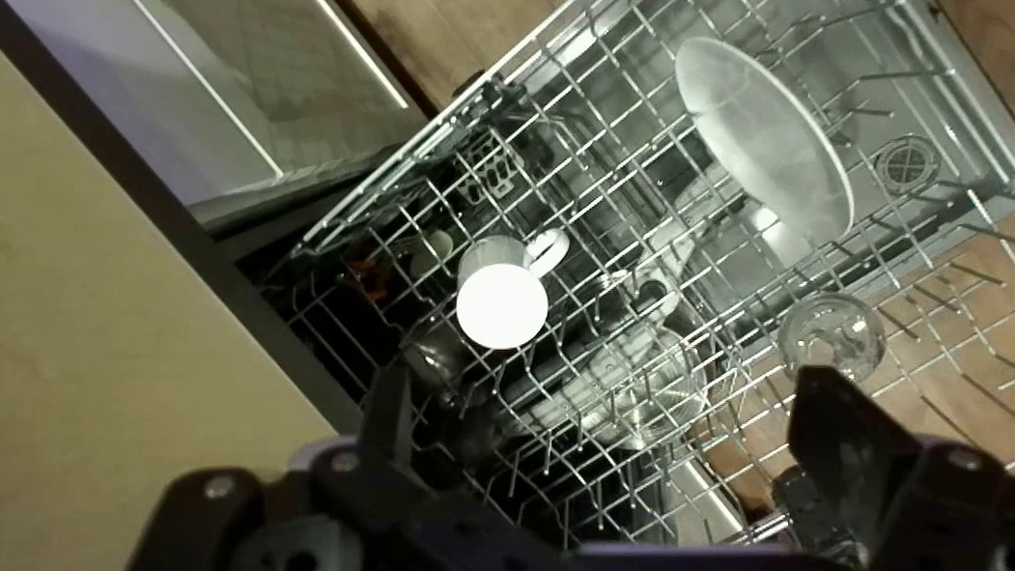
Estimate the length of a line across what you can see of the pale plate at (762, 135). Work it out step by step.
True size ~ 19.4 cm
Opposite edges: (681, 43), (847, 230)
Size in the image = sqrt((847 - 681)**2 + (230 - 43)**2) = 250 px
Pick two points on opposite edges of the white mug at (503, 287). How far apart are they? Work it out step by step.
True size ~ 10.6 cm
Opposite edges: (484, 345), (519, 240)
Size in the image = sqrt((519 - 484)**2 + (345 - 240)**2) = 111 px
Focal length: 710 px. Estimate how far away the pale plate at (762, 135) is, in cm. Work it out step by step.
Distance = focal length * true size / size in the image = 710 * 19.4 / 250 = 55.1 cm
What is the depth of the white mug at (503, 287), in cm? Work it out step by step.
Distance = focal length * true size / size in the image = 710 * 10.6 / 111 = 67.8 cm
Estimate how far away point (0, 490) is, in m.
0.522
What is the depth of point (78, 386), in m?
0.476
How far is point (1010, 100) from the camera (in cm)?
106.3
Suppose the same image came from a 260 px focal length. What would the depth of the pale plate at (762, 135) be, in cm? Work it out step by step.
Distance = focal length * true size / size in the image = 260 * 19.4 / 250 = 20.2 cm
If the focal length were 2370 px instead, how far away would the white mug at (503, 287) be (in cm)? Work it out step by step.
Distance = focal length * true size / size in the image = 2370 * 10.6 / 111 = 226.3 cm
